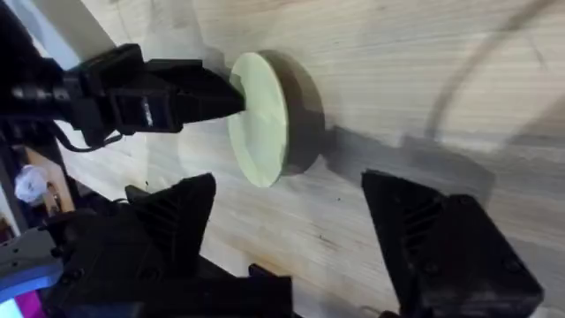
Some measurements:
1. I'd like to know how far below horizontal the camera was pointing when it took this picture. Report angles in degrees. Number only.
43
